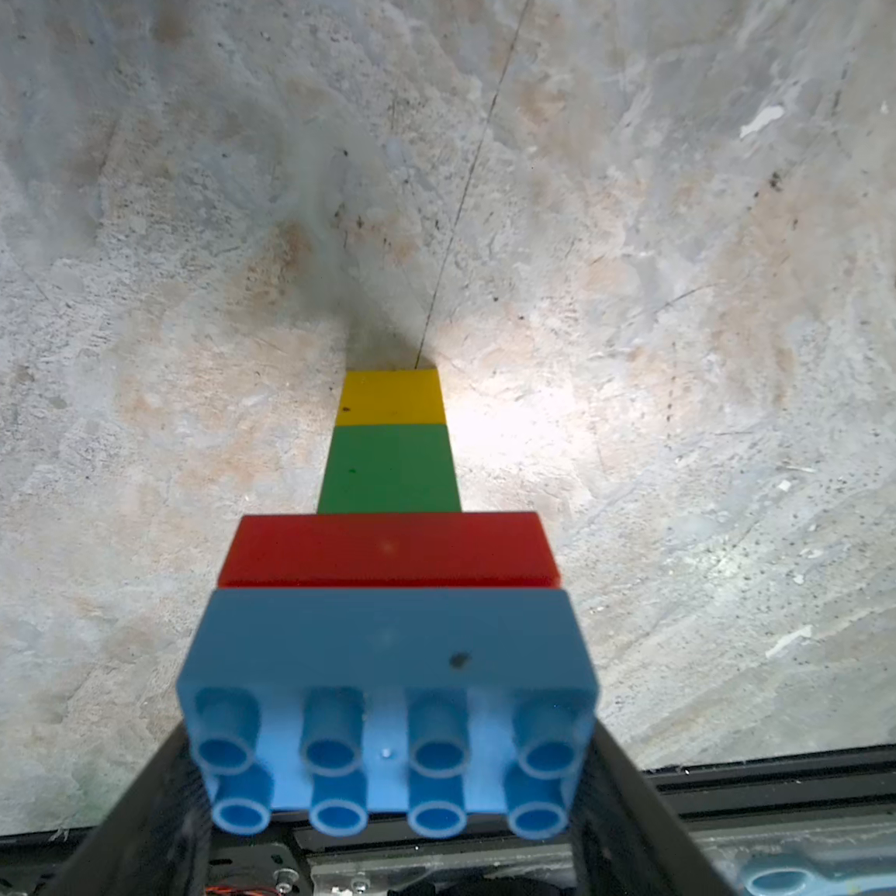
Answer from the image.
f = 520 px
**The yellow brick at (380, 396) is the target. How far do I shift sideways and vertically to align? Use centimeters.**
left: 0.3 centimeters, up: 2.6 centimeters

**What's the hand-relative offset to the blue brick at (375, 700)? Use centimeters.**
left: 0.2 centimeters, up: 2.2 centimeters, back: 1.0 centimeters

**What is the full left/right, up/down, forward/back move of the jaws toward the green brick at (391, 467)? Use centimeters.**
right: 0.0 centimeters, up: 2.3 centimeters, forward: 5.1 centimeters

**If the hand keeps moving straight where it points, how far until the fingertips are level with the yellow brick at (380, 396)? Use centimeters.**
around 8.8 centimeters

